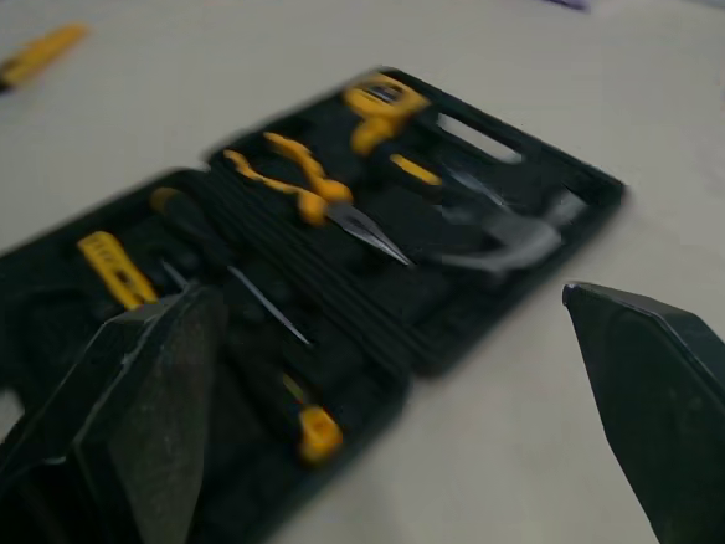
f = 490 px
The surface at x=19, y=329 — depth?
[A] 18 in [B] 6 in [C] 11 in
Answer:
[C] 11 in
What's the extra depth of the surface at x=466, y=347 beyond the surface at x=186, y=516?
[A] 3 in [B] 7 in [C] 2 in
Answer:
[B] 7 in
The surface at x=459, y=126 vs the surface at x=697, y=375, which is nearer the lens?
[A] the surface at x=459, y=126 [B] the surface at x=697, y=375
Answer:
[B] the surface at x=697, y=375
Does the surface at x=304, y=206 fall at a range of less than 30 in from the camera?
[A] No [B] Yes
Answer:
[B] Yes
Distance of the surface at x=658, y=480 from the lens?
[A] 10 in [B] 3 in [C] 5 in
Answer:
[B] 3 in
